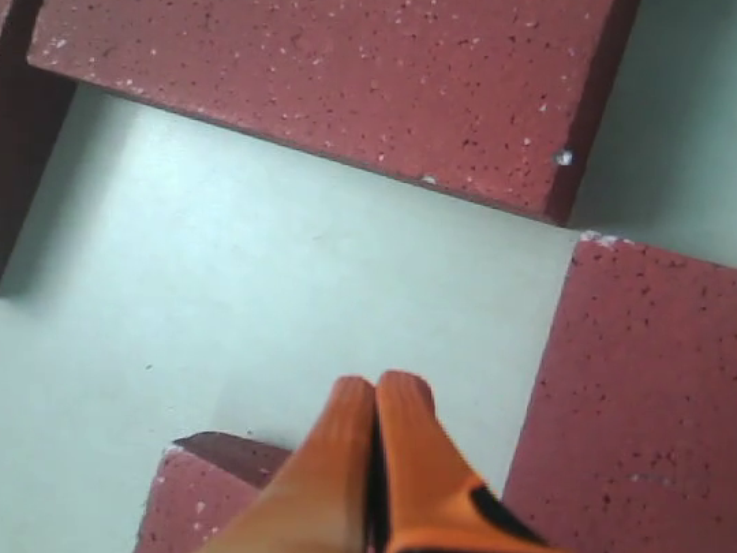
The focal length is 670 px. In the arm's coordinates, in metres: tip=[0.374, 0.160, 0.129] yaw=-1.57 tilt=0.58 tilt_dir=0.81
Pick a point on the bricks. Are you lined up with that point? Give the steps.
Bricks: pixel (343, 49)
Where the gripper would land: (538, 348)
Offset right in the image ≈ -0.061 m
Offset up in the image ≈ 0.106 m
Image right, in the arm's axes = (cos(yaw), sin(yaw)) = (cos(-1.57), sin(-1.57)) = (0.001, -1.000)
Image up, in the arm's axes = (-sin(yaw), cos(yaw)) = (1.000, 0.001)
Move = offset right × image right + offset up × image up = -0.061 × (0.001, -1.000) + 0.106 × (1.000, 0.001) = (0.106, 0.061) m
New position = tip + move = (0.374, 0.160) + (0.106, 0.061) = (0.480, 0.221) m
Length of the move = √(0.106² + 0.061²) = 0.122 m
Lined up (within 0.02 m)? 0.122 ≥ 0.02, so no
